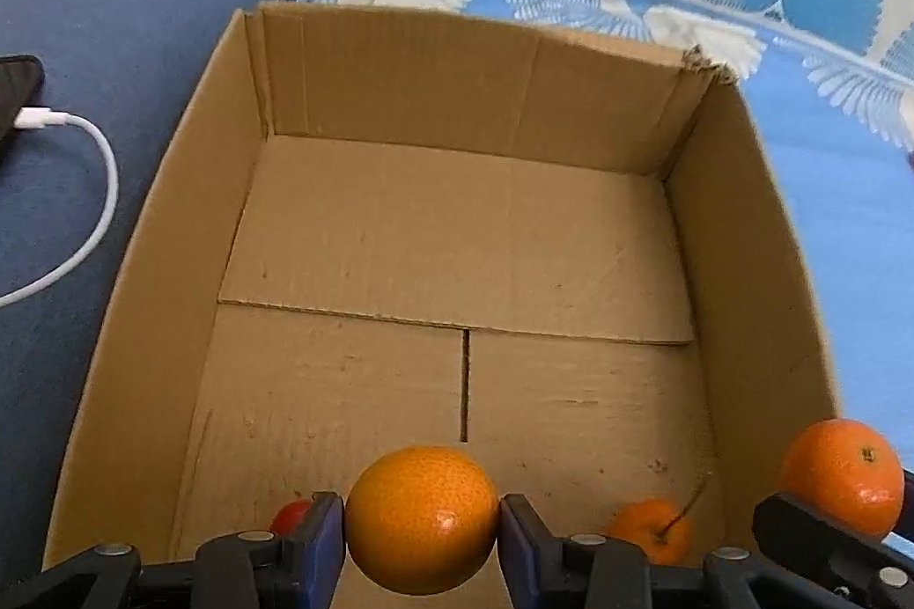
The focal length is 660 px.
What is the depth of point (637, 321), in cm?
34.9
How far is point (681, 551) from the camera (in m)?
0.261
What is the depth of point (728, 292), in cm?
31.6
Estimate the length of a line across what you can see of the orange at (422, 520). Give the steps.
True span: about 3.3 cm
Edge pixels: (422, 446), (422, 596)
Span in the image = 596 - 446 = 150 px
